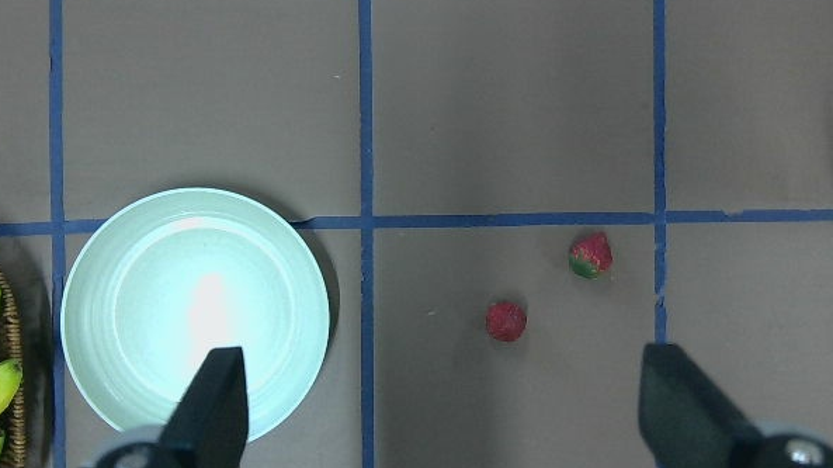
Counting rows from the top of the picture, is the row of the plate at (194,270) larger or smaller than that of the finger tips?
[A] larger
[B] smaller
B
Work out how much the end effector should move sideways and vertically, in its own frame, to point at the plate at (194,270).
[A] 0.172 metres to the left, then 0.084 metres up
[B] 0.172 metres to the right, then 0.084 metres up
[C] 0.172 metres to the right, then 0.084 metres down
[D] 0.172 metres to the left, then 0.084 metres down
D
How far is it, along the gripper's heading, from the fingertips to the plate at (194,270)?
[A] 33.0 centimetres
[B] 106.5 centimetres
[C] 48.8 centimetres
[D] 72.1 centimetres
A
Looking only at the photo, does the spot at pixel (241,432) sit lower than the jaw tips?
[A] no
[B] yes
B
